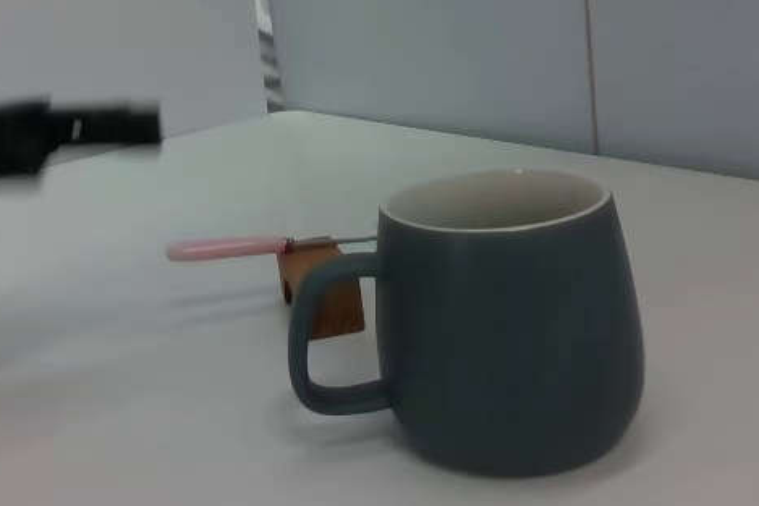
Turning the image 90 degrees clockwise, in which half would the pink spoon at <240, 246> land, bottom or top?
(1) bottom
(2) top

2

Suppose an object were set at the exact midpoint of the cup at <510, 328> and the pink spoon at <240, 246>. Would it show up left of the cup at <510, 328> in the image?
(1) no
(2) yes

2

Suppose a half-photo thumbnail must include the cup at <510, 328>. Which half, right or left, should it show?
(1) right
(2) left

1

